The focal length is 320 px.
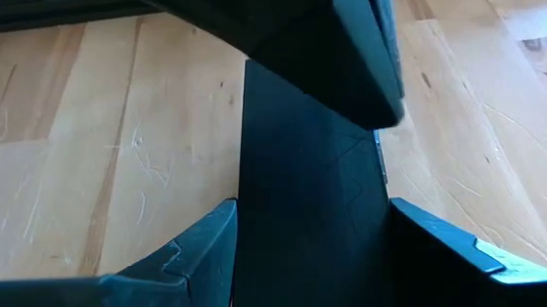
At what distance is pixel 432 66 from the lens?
0.649 feet

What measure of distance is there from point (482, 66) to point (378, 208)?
158mm

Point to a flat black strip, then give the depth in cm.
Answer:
[307,181], 10.0 cm

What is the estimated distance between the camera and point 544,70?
188mm

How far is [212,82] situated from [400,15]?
0.463 ft

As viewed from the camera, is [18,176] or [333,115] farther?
[18,176]

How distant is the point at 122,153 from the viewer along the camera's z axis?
0.619ft

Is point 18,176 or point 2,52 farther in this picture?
point 2,52

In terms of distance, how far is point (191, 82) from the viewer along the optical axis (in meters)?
0.212

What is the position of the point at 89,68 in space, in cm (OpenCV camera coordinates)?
(-12.8, -5.9, 22.9)

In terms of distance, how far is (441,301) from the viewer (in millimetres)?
70

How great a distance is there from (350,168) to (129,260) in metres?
0.120

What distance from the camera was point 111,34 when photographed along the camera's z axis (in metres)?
0.246

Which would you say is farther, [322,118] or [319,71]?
[322,118]

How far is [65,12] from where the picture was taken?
252 mm

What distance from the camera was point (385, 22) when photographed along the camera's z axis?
6.9cm

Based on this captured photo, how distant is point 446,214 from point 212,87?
0.154 meters

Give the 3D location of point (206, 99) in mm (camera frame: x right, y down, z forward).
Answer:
(-41, -34, 203)
